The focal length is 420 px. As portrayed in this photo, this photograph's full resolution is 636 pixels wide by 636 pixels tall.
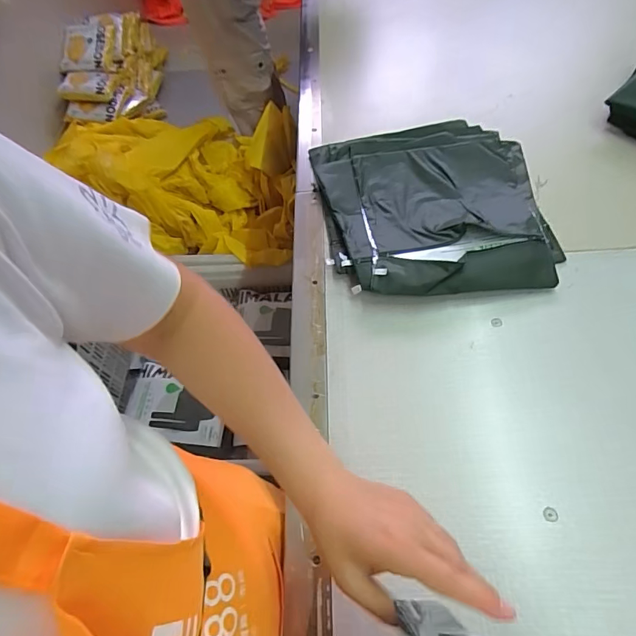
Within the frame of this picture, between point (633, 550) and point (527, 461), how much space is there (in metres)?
0.121

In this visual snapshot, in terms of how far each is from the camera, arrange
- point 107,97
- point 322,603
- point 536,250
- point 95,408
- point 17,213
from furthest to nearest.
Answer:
point 107,97, point 536,250, point 322,603, point 95,408, point 17,213

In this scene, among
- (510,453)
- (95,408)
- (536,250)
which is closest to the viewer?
(95,408)

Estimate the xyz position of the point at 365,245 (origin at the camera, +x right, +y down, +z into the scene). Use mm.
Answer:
(73, -111, 644)

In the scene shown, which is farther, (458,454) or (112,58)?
(112,58)

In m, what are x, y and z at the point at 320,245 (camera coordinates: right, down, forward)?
(0.004, -0.115, 0.671)

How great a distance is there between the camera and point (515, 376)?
1.773 ft

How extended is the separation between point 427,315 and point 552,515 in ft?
0.901

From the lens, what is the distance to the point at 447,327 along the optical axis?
0.580 m

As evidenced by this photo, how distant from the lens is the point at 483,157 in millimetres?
743

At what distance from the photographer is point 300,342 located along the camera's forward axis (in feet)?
1.900

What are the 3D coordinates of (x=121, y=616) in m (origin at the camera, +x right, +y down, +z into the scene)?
(-0.092, 0.141, 0.198)

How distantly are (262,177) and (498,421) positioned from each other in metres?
1.036

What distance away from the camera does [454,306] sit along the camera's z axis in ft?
1.957

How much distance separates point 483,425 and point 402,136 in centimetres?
54.6

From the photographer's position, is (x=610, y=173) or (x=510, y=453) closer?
(x=510, y=453)

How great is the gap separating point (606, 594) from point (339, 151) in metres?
0.722

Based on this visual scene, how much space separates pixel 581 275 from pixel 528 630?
0.454 meters

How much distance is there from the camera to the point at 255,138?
1.366 meters

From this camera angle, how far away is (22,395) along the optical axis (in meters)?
0.179

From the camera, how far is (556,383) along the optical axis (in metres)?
0.534

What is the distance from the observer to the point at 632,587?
0.411 meters

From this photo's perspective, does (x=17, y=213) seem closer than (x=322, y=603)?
Yes
